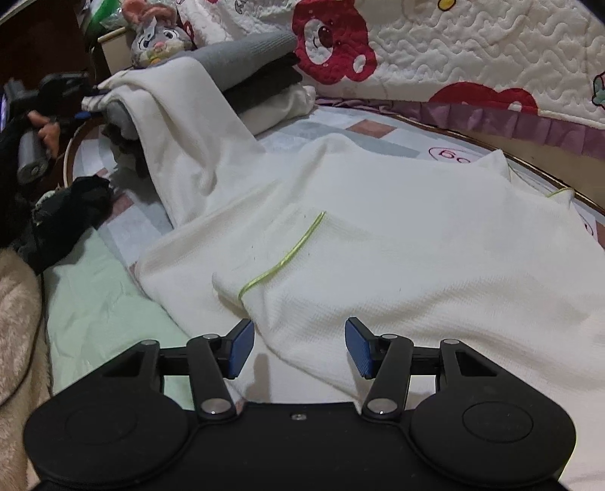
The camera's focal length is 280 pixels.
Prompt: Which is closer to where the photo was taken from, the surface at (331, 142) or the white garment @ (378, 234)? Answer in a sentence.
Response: Looking at the surface at (331, 142) and the white garment @ (378, 234), the camera sits closer to the white garment @ (378, 234).

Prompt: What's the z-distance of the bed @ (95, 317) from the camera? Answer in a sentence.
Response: Looking through the camera, the bed @ (95, 317) is about 0.215 m away.

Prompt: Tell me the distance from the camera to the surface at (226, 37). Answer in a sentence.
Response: The picture puts the surface at (226, 37) at a depth of 0.627 m.

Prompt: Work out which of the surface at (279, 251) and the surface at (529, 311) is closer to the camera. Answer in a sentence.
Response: Of the surface at (529, 311) and the surface at (279, 251), the one nearer the lens is the surface at (529, 311).

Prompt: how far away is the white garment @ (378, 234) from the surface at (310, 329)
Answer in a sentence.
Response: The 3D distance between the surface at (310, 329) and the white garment @ (378, 234) comes to 0.105 m.

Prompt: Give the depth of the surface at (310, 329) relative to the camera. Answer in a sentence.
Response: The surface at (310, 329) appears at a camera distance of 0.188 m.

